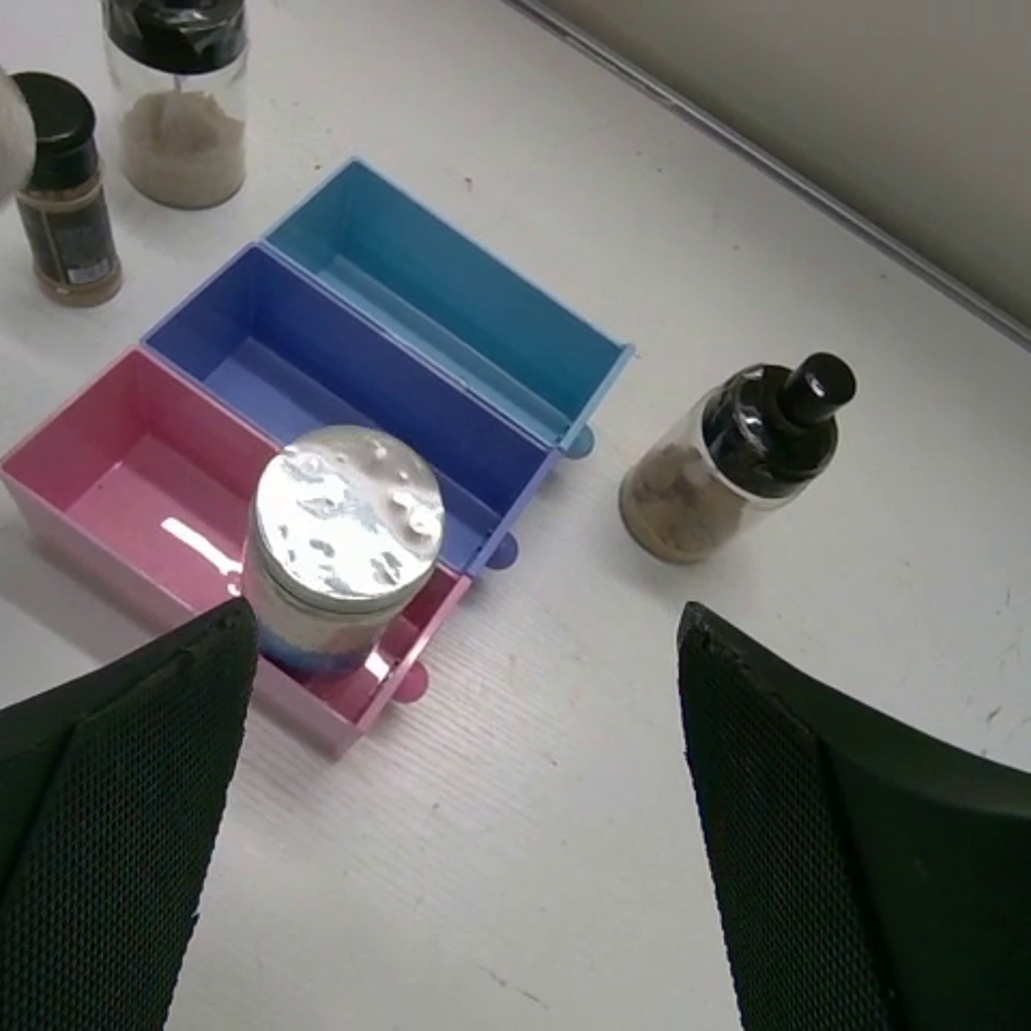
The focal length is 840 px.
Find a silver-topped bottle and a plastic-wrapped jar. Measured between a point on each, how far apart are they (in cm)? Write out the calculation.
Silver-topped bottle: at (349, 514), depth ~ 24.7 cm
Plastic-wrapped jar: at (177, 52), depth ~ 37.0 cm
Offset in the image plane ~ 23.0 cm
Depth offset = 37.0 - 24.7 = 12.3 cm
Total distance = sqrt(offset in the image plane**2 + depth offset**2) = sqrt(23.0**2 + 12.3**2) = 26.1 cm
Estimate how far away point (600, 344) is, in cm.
41.4
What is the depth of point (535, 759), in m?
0.39
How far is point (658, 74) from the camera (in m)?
0.64
